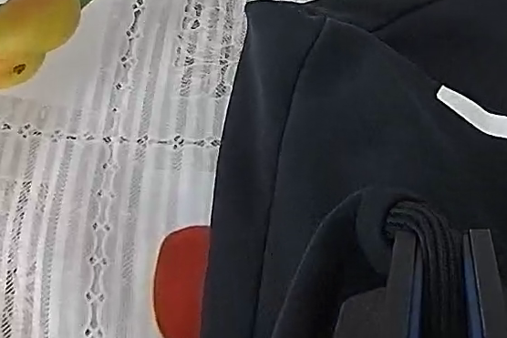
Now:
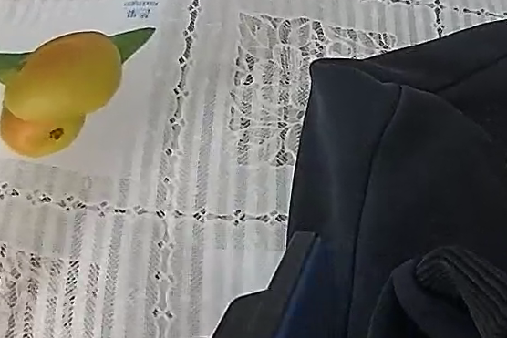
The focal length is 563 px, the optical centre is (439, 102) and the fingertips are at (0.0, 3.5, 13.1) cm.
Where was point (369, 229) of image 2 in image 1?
[291, 149]
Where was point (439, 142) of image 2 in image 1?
[366, 74]
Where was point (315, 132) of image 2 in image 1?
[248, 64]
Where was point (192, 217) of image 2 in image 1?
[136, 142]
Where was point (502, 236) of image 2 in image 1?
[428, 163]
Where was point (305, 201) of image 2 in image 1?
[235, 126]
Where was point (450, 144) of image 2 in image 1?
[377, 77]
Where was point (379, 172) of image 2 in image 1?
[302, 97]
